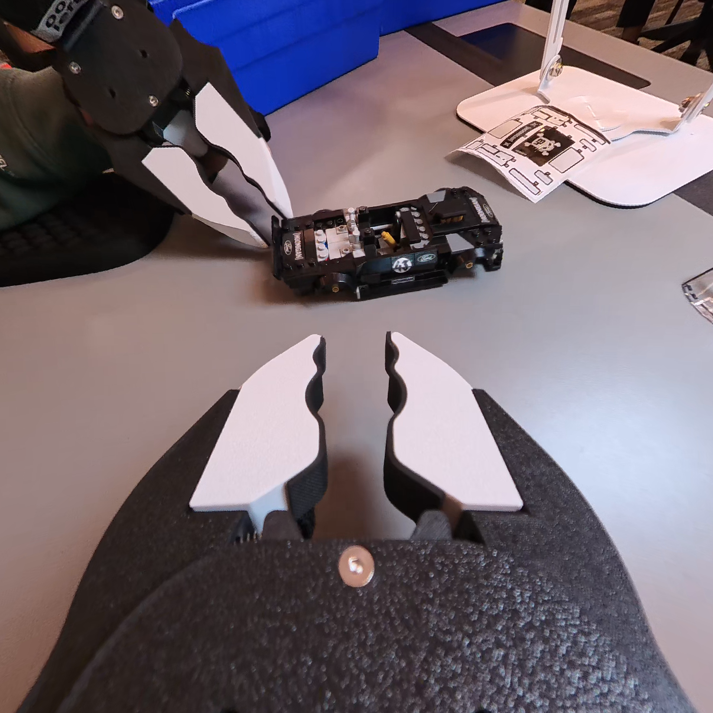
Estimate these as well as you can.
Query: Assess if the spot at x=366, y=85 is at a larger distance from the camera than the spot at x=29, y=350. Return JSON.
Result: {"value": true}
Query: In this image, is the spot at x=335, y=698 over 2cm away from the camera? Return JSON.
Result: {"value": true}
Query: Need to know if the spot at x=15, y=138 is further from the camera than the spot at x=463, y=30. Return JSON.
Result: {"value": false}
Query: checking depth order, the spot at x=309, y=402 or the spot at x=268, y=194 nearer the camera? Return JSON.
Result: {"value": "spot at x=309, y=402"}
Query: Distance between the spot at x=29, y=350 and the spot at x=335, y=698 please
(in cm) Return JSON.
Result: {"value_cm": 30.9}
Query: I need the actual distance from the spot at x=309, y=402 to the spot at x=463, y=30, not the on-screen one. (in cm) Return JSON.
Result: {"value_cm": 64.0}
